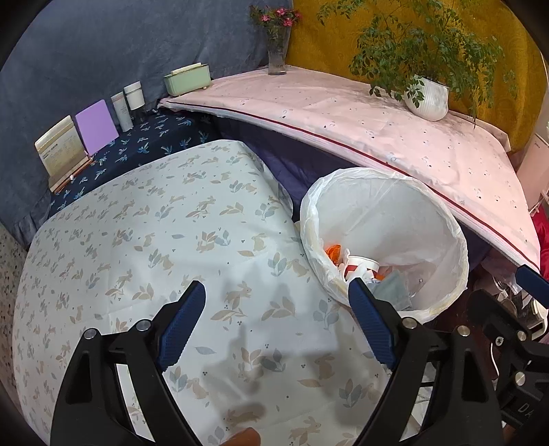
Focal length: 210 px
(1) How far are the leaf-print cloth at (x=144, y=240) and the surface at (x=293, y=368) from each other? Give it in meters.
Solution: 0.253
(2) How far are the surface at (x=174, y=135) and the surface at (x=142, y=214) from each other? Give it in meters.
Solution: 0.470
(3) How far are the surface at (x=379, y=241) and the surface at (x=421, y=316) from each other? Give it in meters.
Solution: 0.263
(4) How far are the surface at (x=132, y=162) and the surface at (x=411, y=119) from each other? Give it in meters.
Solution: 0.867
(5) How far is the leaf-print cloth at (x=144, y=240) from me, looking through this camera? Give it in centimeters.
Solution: 26.2
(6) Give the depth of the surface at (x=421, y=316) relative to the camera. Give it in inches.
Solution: 6.3
